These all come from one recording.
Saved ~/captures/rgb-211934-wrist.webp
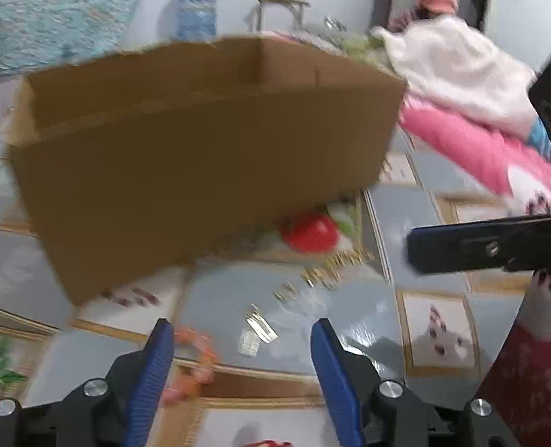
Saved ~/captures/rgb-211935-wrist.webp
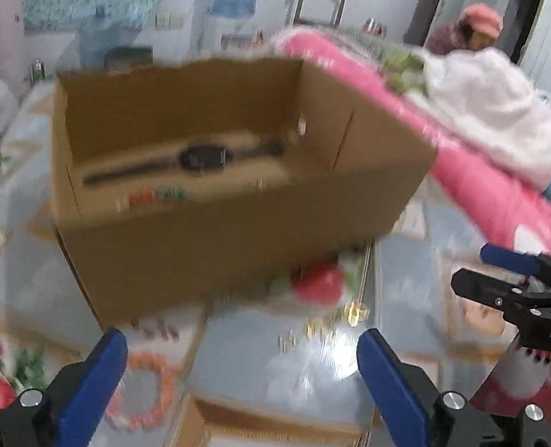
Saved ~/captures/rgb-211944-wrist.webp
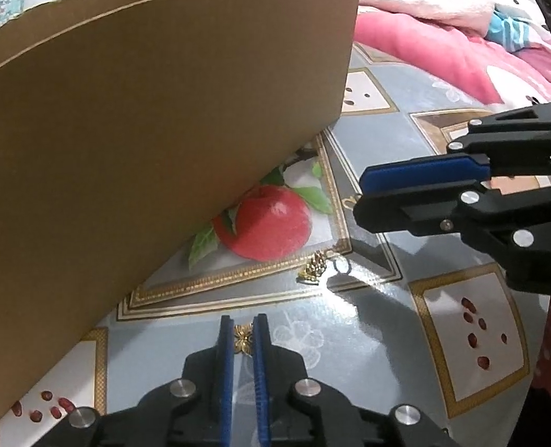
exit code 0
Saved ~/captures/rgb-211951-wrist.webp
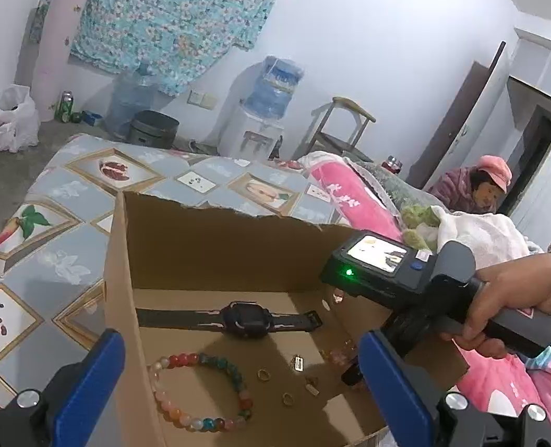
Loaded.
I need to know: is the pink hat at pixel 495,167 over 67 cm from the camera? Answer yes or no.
yes

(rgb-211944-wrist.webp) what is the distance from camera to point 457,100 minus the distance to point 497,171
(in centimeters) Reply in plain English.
From the viewpoint, point 457,100 is farther than point 497,171 by approximately 12 cm.

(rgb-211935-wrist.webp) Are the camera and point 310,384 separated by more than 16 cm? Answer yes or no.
yes

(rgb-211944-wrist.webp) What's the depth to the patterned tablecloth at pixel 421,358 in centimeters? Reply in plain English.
The z-distance from the camera to the patterned tablecloth at pixel 421,358 is 12 cm.

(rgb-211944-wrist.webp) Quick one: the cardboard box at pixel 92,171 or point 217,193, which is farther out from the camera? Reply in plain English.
Of point 217,193 and the cardboard box at pixel 92,171, the one sitting further away is point 217,193.

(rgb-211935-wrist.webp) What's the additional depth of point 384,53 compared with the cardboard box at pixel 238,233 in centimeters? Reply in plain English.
The camera's distance to point 384,53 is greater than its distance to the cardboard box at pixel 238,233 by 52 cm.

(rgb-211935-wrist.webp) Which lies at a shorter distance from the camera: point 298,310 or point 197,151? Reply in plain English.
In the comparison between point 298,310 and point 197,151, the closer to the camera is point 298,310.

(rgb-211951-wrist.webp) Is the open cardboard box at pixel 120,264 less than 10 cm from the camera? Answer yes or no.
no

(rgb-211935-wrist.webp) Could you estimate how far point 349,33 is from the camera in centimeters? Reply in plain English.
In camera coordinates, point 349,33 has a depth of 78 cm.

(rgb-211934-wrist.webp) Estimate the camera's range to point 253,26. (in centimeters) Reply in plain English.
The image puts point 253,26 at a depth of 191 cm.

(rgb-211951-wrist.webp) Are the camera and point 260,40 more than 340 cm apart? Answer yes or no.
no

